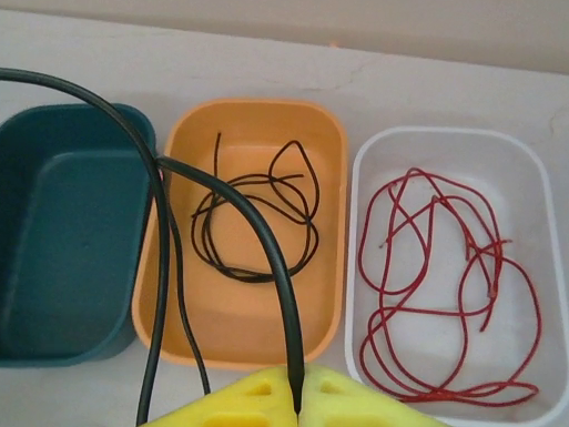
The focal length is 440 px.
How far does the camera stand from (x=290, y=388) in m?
0.08

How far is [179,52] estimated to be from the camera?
535 mm

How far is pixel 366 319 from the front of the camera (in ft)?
1.25

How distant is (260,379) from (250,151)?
387 millimetres

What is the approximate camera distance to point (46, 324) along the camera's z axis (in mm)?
401

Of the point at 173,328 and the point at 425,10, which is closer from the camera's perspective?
the point at 173,328

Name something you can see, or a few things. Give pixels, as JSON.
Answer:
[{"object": "black cable", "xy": [293, 345]}]

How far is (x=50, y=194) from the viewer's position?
45.9 cm

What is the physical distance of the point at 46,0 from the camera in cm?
56.3

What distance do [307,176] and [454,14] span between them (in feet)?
0.77

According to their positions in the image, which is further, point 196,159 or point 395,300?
point 196,159

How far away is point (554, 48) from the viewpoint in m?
0.47

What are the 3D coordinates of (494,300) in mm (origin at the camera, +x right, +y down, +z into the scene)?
(184, 76, 374)

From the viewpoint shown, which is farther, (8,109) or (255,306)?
(8,109)

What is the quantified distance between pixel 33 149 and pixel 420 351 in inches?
16.75

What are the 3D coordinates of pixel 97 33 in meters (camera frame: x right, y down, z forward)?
(-0.235, -0.225, 0.558)

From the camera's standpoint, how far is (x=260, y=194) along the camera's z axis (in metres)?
0.44

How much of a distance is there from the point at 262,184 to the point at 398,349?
20.4 cm
